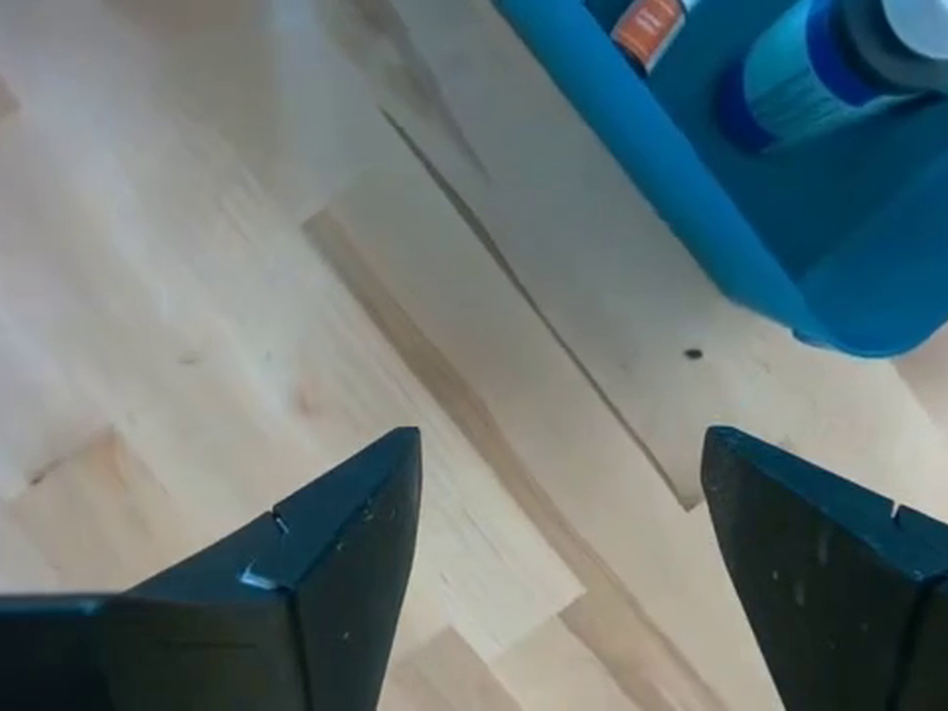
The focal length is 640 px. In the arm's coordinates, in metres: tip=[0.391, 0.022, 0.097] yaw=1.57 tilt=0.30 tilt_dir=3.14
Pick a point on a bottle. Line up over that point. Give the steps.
Bottle: pixel (850, 56)
Spot straight below the gripper: (550, 391)
Error right in the picture ≈ 0.061 m
Error up in the picture ≈ 0.083 m
Picture right, in the arm's axes = (cos(yaw), sin(yaw)) = (cos(1.57), sin(1.57)) = (0.001, 1.000)
Picture up, in the arm's axes = (-sin(yaw), cos(yaw)) = (-1.000, 0.001)
Move = error right × picture right + error up × picture up = 0.061 × (0.001, 1.000) + 0.083 × (-1.000, 0.001) = (-0.083, 0.061) m
Goal = tip + move = (0.391, 0.022) + (-0.083, 0.061) = (0.308, 0.083) m
Distance to move = √((-0.083)² + 0.061²) = 0.103 m
Lined up to begin with (within 0.02 m)? 0.103 ≥ 0.02, so no
